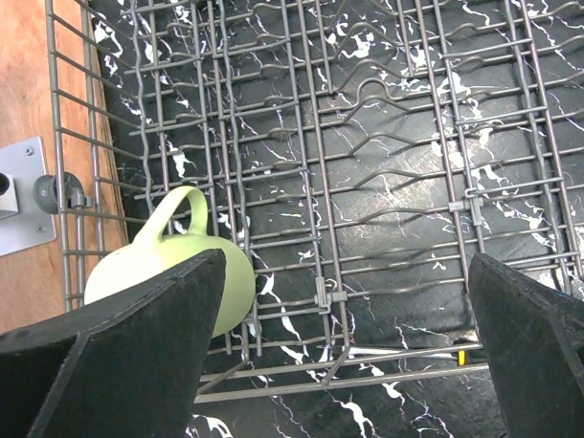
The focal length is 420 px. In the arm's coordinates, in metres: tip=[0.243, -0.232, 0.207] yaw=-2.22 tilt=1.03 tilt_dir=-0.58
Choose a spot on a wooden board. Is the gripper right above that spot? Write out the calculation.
Wooden board: pixel (8, 289)
Going straight down, the gripper lands at: (377, 268)
Gap right in the image ≈ -0.329 m
Gap up in the image ≈ -0.019 m
Image right, in the arm's axes = (cos(yaw), sin(yaw)) = (cos(-2.22), sin(-2.22)) = (-0.605, -0.797)
Image up, in the arm's axes = (-sin(yaw), cos(yaw)) = (0.797, -0.605)
Move = gap right × image right + gap up × image up = -0.329 × (-0.605, -0.797) + (-0.019) × (0.797, -0.605) = (0.184, 0.274) m
Goal = tip + move = (0.243, -0.232) + (0.184, 0.274) = (0.427, 0.042) m
Distance to move = √(0.184² + 0.274²) = 0.330 m
Lined up (within 0.02 m)? 0.330 ≥ 0.02, so no
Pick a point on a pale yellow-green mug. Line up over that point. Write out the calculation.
Pale yellow-green mug: pixel (154, 251)
Going straight down, the gripper lands at: (377, 268)
Gap right in the image ≈ -0.127 m
Gap up in the image ≈ 0.007 m
Image right, in the arm's axes = (cos(yaw), sin(yaw)) = (cos(-2.22), sin(-2.22)) = (-0.605, -0.797)
Image up, in the arm's axes = (-sin(yaw), cos(yaw)) = (0.797, -0.605)
Move = gap right × image right + gap up × image up = -0.127 × (-0.605, -0.797) + 0.007 × (0.797, -0.605) = (0.082, 0.097) m
Goal = tip + move = (0.243, -0.232) + (0.082, 0.097) = (0.325, -0.135) m
Distance to move = √(0.082² + 0.097²) = 0.127 m
Lined up already (within 0.02 m)? 0.127 ≥ 0.02, so no
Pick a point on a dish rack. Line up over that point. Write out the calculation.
Dish rack: pixel (337, 132)
Going straight down, the gripper lands at: (377, 268)
Gap right in the image ≈ -0.033 m
Gap up in the image ≈ 0.114 m
Image right, in the arm's axes = (cos(yaw), sin(yaw)) = (cos(-2.22), sin(-2.22)) = (-0.605, -0.797)
Image up, in the arm's axes = (-sin(yaw), cos(yaw)) = (0.797, -0.605)
Move = gap right × image right + gap up × image up = -0.033 × (-0.605, -0.797) + 0.114 × (0.797, -0.605) = (0.111, -0.043) m
Goal = tip + move = (0.243, -0.232) + (0.111, -0.043) = (0.354, -0.275) m
Distance to move = √(0.111² + (-0.043)²) = 0.119 m
Lined up already (within 0.02 m)? 0.119 ≥ 0.02, so no
